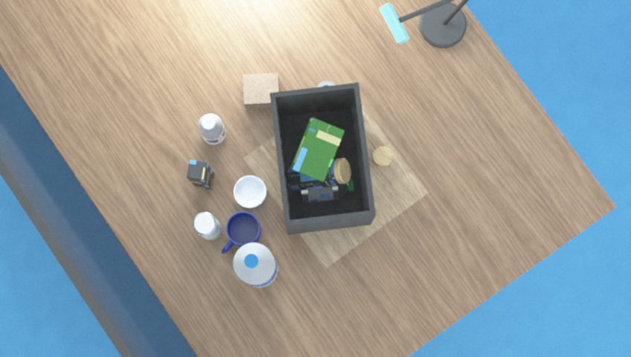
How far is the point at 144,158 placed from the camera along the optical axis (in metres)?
2.49

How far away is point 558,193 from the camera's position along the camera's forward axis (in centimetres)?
247.3

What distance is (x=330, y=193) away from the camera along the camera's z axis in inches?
95.18

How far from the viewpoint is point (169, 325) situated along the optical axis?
9.865 feet

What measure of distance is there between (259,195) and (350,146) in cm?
25.2

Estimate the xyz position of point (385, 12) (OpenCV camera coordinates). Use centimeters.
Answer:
(15.5, -36.8, 226.8)

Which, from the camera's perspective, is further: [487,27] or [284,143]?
[487,27]

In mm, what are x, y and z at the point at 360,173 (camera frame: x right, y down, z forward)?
(107, -11, 2433)

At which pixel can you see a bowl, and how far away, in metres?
[249, 191], 2.471 metres

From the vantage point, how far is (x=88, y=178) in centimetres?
248.1

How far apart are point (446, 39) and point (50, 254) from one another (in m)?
1.59

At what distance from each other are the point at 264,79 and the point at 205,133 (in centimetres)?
20.3

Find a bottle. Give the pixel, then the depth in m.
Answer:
(255,265), 2.140 m

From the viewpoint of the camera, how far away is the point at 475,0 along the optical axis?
11.490ft

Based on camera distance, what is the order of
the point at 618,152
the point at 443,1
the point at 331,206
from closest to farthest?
1. the point at 443,1
2. the point at 331,206
3. the point at 618,152

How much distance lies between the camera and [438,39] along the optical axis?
2.51 meters

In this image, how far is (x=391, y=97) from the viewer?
2.51 metres

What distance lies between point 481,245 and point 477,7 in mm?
1290

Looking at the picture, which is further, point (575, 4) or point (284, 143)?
point (575, 4)
